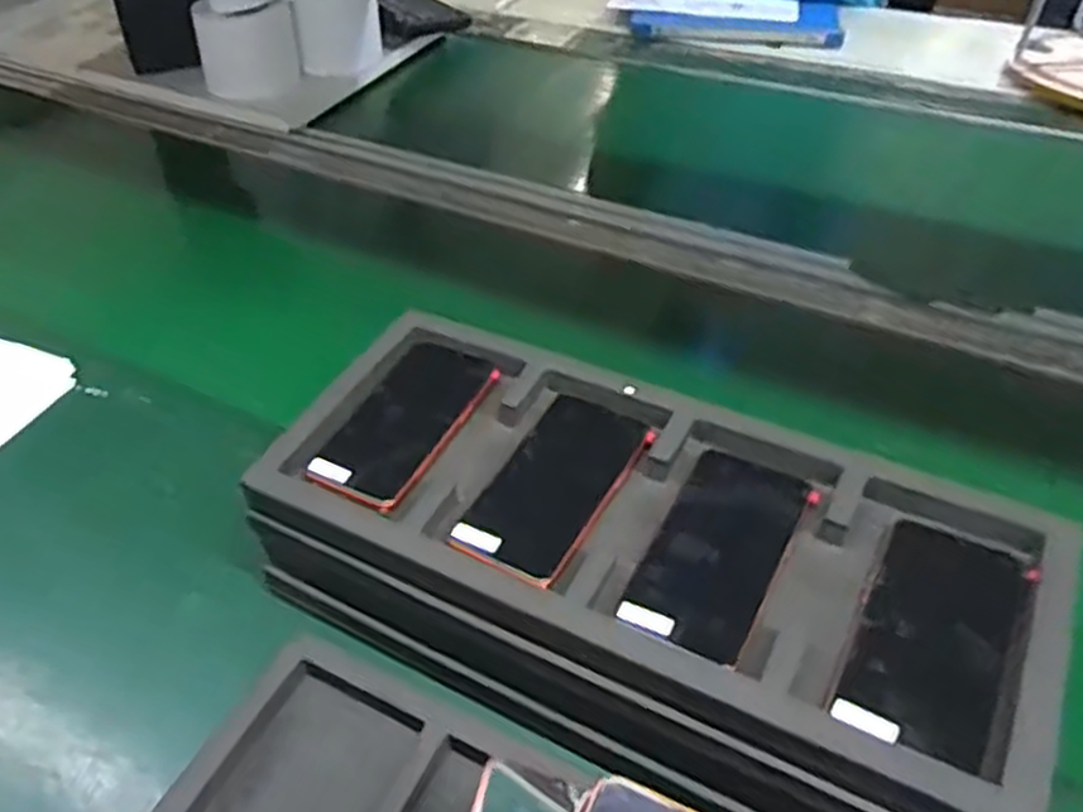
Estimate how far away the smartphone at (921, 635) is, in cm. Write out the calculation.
Edges: (980, 543), (915, 751)
Actual size across the view ≈ 12.3 cm
Size in pixels = √((980 − 915)² + (751 − 543)²) = 218 px
Focal length ≈ 910 px
Depth = focal length × actual size ÷ size in pixels = 910 × 12.3 ÷ 218 = 51.3 cm
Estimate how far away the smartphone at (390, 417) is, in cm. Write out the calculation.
Edges: (466, 352), (343, 494)
Actual size across the view ≈ 14.0 cm
Size in pixels = √((466 − 343)² + (494 − 352)²) = 188 px
Depth = focal length × actual size ÷ size in pixels = 910 × 14.0 ÷ 188 = 67.8 cm
